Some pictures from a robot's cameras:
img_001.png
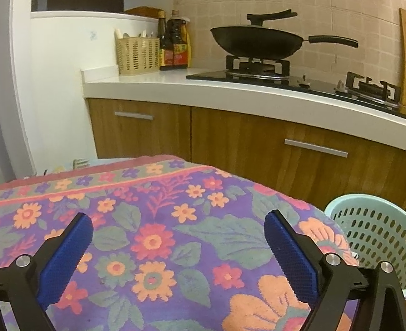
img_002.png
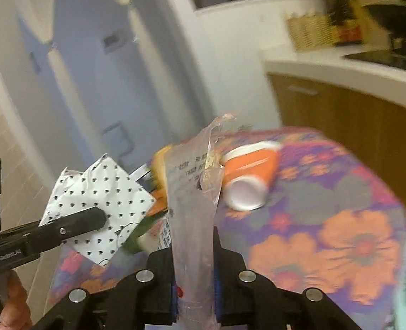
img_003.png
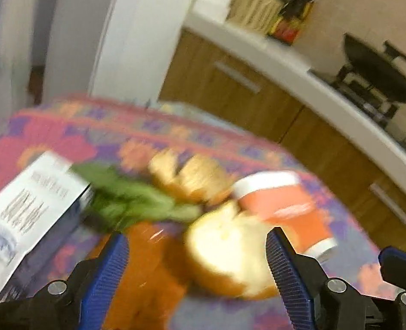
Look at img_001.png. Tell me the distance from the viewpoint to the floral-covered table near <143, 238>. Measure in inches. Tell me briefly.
Estimated at 8.8 inches.
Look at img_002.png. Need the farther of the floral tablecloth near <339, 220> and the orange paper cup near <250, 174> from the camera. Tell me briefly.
The orange paper cup is further.
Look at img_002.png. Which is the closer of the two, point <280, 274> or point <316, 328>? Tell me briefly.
It's point <316, 328>.
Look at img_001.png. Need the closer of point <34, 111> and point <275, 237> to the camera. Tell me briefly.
Point <275, 237> is closer.
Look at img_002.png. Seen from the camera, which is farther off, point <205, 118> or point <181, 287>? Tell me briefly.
Point <205, 118>, by depth.
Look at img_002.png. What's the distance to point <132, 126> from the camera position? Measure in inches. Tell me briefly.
Estimated at 45.5 inches.
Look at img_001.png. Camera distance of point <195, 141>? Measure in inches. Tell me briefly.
Maybe 21.7 inches.
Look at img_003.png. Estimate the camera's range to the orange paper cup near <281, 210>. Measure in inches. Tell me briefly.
Somewhere near 10.8 inches.
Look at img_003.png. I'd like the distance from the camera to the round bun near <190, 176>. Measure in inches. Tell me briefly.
I'd say 10.2 inches.
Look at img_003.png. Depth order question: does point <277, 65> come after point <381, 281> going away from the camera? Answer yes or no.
Yes
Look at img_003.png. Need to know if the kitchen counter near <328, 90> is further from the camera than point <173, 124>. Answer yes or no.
Yes
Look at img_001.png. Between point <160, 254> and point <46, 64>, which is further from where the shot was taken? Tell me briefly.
Farther: point <46, 64>
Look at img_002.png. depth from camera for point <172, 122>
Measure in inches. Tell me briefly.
About 44.3 inches.
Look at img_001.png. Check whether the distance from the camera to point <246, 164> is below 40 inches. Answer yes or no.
Yes
